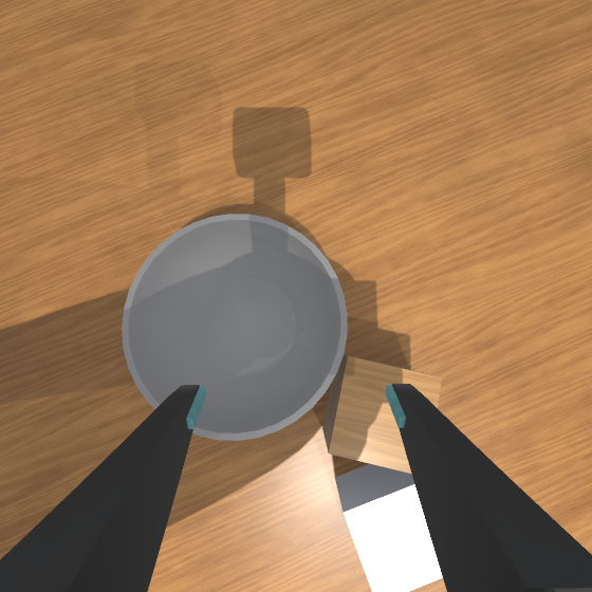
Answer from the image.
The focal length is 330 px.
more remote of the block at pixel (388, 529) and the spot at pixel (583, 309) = the spot at pixel (583, 309)
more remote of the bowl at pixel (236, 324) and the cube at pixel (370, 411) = the bowl
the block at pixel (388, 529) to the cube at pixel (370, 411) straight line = 1.9 in
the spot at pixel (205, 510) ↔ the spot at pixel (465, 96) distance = 11.3 in
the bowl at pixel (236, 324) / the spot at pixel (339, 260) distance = 2.8 in
